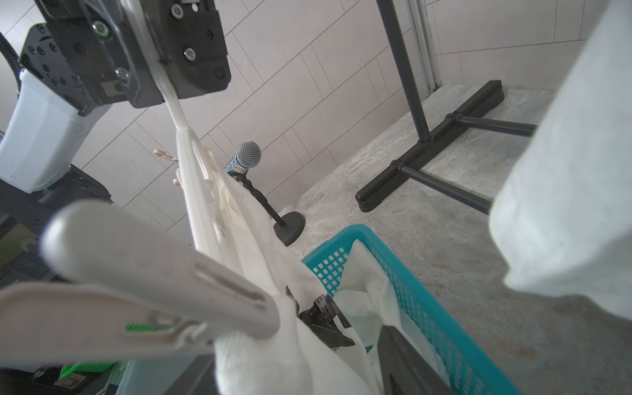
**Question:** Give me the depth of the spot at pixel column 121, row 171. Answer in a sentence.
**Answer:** The spot at pixel column 121, row 171 lies at roughly 65.3 cm from the camera.

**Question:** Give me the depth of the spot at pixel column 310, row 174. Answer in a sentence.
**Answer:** The spot at pixel column 310, row 174 lies at roughly 79.4 cm from the camera.

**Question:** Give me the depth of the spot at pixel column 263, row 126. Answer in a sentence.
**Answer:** The spot at pixel column 263, row 126 lies at roughly 68.9 cm from the camera.

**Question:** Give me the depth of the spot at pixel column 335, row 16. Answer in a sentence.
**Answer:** The spot at pixel column 335, row 16 lies at roughly 59.8 cm from the camera.

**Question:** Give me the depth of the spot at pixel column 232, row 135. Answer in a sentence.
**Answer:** The spot at pixel column 232, row 135 lies at roughly 67.9 cm from the camera.

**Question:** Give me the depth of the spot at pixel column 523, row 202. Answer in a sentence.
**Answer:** The spot at pixel column 523, row 202 lies at roughly 7.1 cm from the camera.

